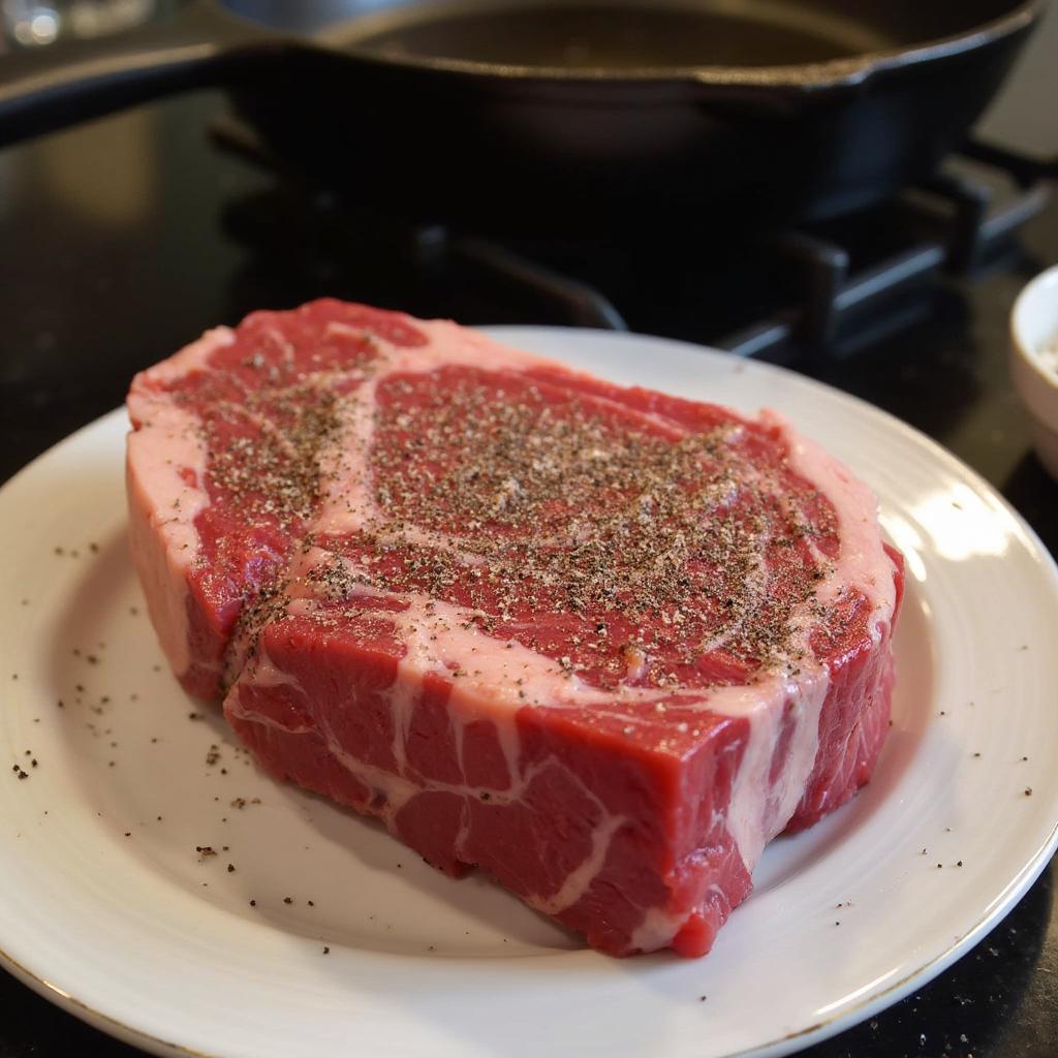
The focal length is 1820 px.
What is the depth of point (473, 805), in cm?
33.3
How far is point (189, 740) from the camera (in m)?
0.373
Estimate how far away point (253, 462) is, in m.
0.383
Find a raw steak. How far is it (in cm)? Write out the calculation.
Position in the image: (515, 609)
Opposite edges: (133, 429), (869, 773)
Size in pixels = √((869 - 133)² + (773 - 429)²) = 812 px
Physical size ≈ 15.5 cm
Depth = focal length × physical size / size in pixels = 1820 × 15.5 / 812 = 34.7 cm
